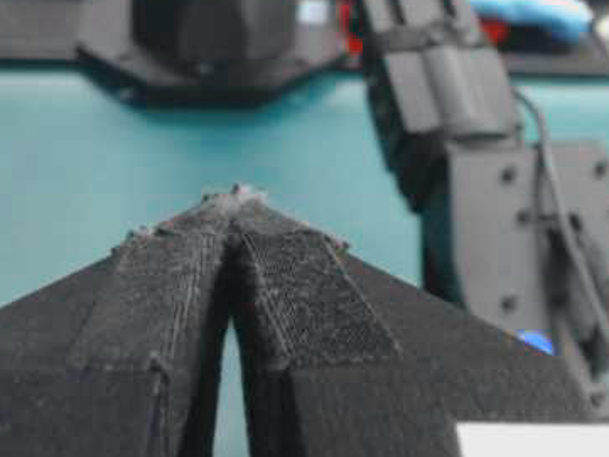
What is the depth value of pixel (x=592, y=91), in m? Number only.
0.735
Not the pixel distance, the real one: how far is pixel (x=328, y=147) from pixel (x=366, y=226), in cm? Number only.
8.1
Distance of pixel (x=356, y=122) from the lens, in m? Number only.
0.657
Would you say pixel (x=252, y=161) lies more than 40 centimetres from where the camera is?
yep
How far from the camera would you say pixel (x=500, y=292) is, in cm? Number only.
30.3
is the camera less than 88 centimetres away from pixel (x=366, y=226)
yep
